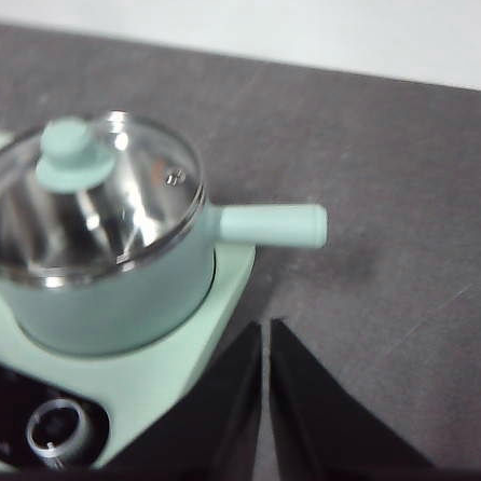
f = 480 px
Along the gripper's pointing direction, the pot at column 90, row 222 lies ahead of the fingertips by 19 centimetres.
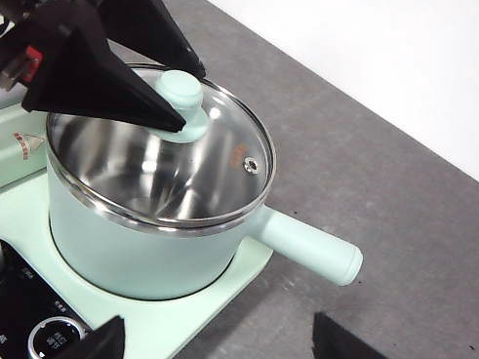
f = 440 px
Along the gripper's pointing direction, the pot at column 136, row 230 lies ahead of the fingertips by 13 centimetres.
